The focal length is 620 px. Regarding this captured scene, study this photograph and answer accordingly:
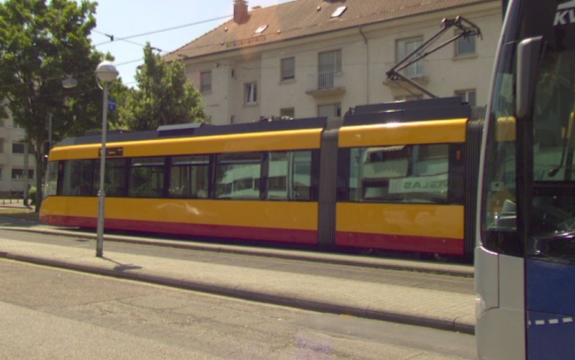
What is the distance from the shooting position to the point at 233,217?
53.6ft

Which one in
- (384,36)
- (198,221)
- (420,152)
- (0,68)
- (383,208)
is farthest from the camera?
(384,36)

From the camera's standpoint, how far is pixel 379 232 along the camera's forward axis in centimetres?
1395

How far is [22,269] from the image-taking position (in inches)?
411

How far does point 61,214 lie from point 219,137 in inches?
295

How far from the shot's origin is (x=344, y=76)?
34.1 meters

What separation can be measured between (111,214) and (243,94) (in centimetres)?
2099

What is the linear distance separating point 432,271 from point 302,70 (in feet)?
82.8

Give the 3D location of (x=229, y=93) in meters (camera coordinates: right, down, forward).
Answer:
(-3.69, -5.34, 39.02)

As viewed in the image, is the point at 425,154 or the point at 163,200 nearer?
the point at 425,154

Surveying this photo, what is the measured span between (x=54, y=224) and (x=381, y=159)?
11648mm

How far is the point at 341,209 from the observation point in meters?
14.5

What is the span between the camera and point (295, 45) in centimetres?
3575

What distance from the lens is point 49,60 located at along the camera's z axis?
28348mm

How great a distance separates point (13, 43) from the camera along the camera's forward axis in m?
27.7

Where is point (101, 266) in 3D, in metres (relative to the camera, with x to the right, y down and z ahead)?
(-3.14, 1.42, 10.20)

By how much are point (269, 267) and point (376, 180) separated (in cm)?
560

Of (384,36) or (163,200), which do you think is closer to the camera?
(163,200)

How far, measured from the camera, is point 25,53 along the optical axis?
28.7 m

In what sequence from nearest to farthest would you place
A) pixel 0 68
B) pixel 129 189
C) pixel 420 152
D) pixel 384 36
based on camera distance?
pixel 420 152 < pixel 129 189 < pixel 0 68 < pixel 384 36

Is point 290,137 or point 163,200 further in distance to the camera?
point 163,200

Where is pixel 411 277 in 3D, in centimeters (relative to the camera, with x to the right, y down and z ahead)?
(210, 164, 1117)

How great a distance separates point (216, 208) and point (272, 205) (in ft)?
6.10
